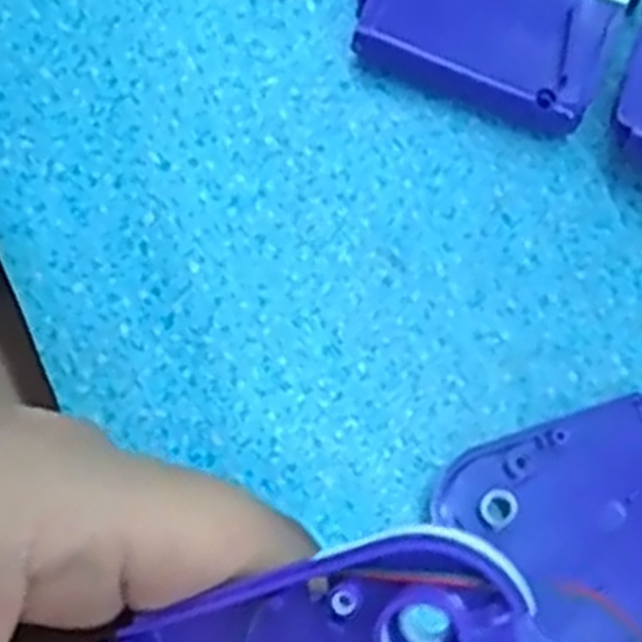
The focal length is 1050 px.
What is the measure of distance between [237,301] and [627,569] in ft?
0.343

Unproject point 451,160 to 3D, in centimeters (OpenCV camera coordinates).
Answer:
(3.1, -3.8, 24.7)

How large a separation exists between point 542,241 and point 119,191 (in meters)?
0.098

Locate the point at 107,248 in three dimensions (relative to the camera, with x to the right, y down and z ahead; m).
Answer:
(-0.048, -0.016, 0.242)

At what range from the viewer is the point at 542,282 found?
241 mm

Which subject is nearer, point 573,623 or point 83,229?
point 573,623

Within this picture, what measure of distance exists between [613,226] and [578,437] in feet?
0.170

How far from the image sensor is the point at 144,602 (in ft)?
0.483

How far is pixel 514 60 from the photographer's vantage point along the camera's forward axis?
0.787 feet

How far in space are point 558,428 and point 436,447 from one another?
27mm

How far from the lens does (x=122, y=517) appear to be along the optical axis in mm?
142

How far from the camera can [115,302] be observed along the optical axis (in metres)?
0.239

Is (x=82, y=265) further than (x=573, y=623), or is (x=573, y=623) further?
(x=82, y=265)

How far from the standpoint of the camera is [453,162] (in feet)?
0.810

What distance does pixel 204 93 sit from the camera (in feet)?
0.825

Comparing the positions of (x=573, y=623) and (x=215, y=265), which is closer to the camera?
(x=573, y=623)

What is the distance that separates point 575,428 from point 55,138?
136 millimetres

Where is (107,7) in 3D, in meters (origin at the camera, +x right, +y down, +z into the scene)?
(-0.050, -0.074, 0.255)

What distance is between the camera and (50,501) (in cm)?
14.1

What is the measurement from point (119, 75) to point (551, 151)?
10.3cm

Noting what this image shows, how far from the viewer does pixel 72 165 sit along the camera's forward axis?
0.246 m
